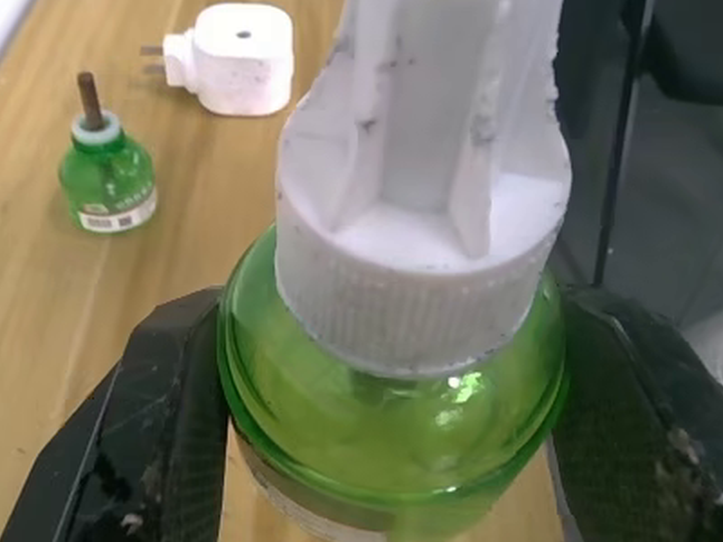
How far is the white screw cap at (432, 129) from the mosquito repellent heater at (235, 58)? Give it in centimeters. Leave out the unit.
34.9
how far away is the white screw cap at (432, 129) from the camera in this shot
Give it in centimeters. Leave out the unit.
5.6
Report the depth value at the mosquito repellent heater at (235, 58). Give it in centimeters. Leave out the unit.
38.0
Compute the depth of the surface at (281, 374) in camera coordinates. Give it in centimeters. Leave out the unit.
7.6
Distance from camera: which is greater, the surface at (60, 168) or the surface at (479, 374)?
surface at (60, 168)
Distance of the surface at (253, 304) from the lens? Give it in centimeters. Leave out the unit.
7.9
